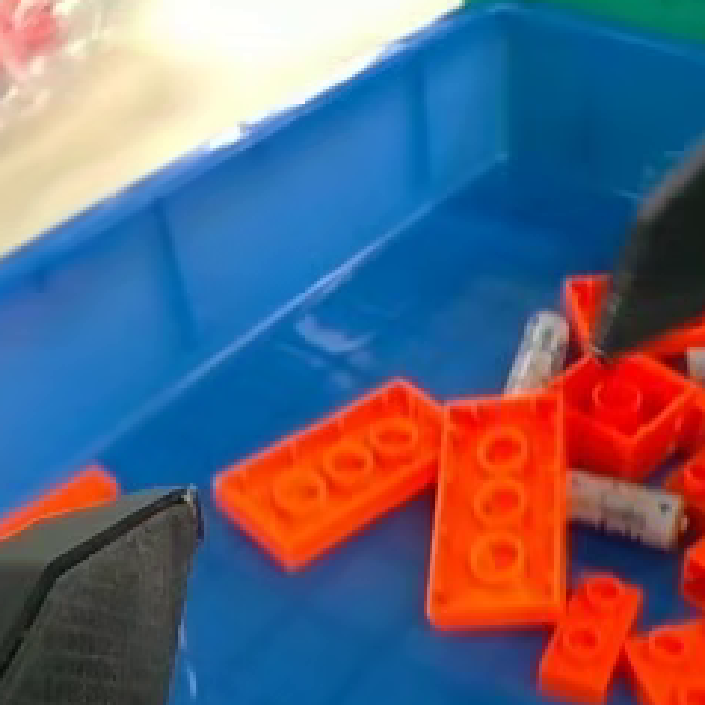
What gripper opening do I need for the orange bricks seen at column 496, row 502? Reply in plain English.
Somewhere near 1.1 inches.

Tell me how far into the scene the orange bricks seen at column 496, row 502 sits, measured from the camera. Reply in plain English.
The depth is 10.3 inches.

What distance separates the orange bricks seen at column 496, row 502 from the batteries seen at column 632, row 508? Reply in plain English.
I get 1.2 inches.

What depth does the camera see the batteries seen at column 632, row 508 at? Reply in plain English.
It's about 10.5 inches away.

